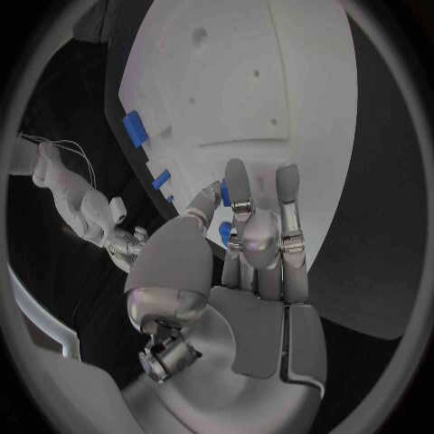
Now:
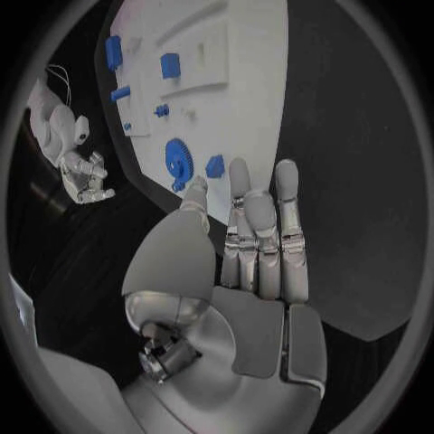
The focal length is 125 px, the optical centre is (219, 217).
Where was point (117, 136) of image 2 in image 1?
[149, 193]
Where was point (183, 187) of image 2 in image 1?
hidden
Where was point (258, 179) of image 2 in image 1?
[306, 262]
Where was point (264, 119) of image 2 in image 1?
[315, 232]
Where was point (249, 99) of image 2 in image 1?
[304, 218]
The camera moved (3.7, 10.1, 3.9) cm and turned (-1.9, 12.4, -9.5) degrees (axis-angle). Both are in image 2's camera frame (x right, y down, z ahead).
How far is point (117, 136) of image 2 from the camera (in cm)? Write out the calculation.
Same point in image 1: (149, 193)
Lens distortion: too large to triangulate
Depth ≈ 33.4 cm
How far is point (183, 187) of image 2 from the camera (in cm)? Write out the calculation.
Same point in image 1: hidden, so can't triangulate
Depth ≈ 23.0 cm
